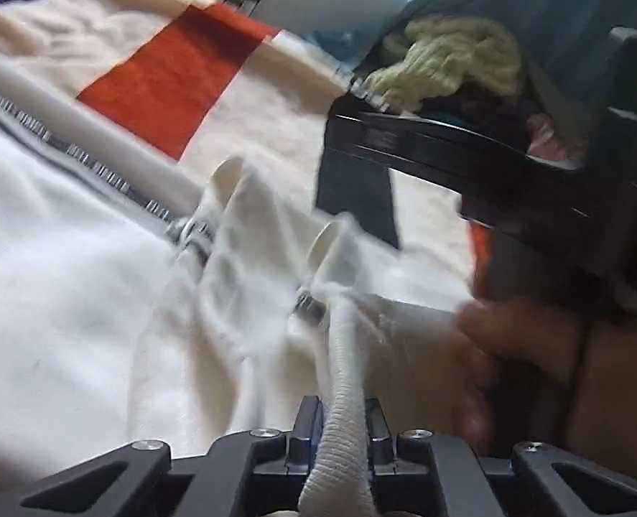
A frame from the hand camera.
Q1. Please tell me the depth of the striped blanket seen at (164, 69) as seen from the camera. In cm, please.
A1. approx. 46.6cm

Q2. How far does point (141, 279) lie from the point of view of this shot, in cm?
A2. approx. 22.8cm

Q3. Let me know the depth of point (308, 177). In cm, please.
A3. approx. 49.6cm

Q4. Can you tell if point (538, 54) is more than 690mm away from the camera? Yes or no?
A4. yes

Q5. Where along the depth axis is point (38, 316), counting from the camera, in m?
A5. approx. 0.169m

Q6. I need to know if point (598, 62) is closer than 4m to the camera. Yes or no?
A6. yes

